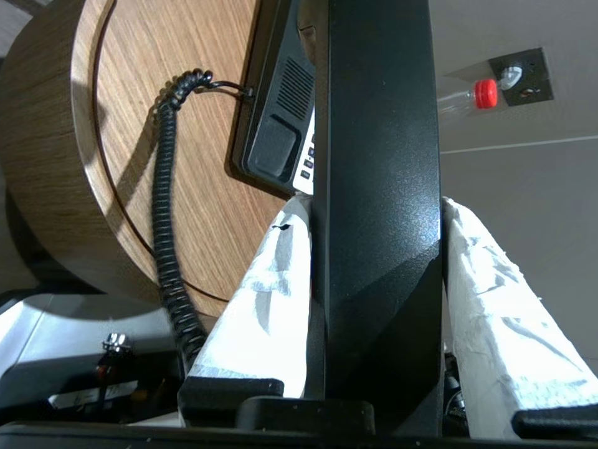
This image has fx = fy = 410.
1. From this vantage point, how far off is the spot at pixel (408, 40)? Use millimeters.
I'd say 104 mm.
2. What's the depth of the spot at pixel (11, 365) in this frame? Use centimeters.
The camera is 55.9 cm from the spot at pixel (11, 365).
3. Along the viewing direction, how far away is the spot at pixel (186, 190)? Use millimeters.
Estimated at 394 mm.
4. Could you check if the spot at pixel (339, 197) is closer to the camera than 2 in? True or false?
false
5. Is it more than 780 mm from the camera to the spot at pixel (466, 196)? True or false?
true
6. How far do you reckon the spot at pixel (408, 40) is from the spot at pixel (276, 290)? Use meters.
It comes to 0.073 m.
